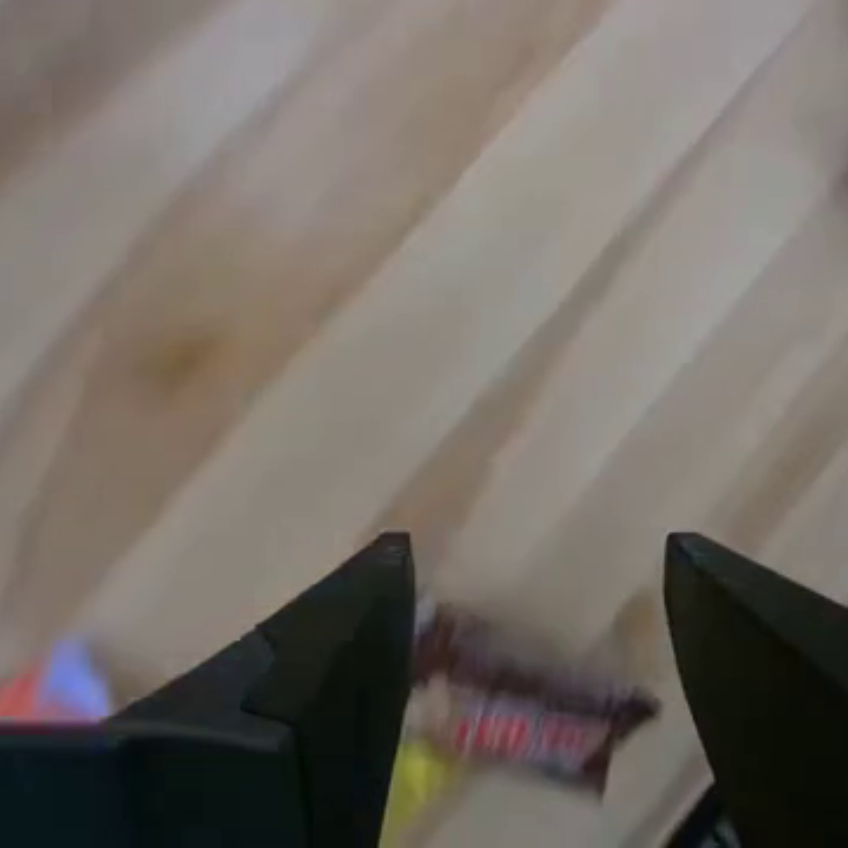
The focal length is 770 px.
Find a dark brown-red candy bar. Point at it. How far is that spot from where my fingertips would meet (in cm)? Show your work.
Where the fingertips would meet: pixel (543, 564), depth ≈ 11.0 cm
Dark brown-red candy bar: pixel (509, 707), depth ≈ 21.9 cm
Ahead = object depth - fingertip depth = 21.9 - 11.0 = 10.9 cm
Right of the fingertips ≈ 0.0 cm
Down from the fingertips ≈ 6.1 cm
Distance = √(ahead² + right² + down²) = √(10.9² + 0.0² + 6.1²) = 12.5 cm
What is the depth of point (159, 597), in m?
0.186
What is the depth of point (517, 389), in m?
0.212
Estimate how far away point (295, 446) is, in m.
0.190
